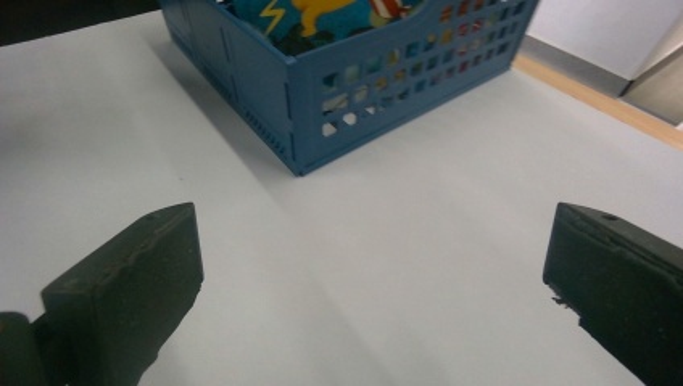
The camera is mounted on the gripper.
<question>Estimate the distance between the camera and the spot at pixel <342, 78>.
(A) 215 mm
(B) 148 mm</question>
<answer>A</answer>
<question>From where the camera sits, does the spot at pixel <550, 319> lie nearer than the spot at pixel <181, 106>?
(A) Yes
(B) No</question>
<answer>A</answer>
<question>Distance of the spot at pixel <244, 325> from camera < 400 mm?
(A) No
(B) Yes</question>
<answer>B</answer>
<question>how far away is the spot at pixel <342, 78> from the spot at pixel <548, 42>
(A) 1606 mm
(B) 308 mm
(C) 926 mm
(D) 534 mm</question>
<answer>A</answer>
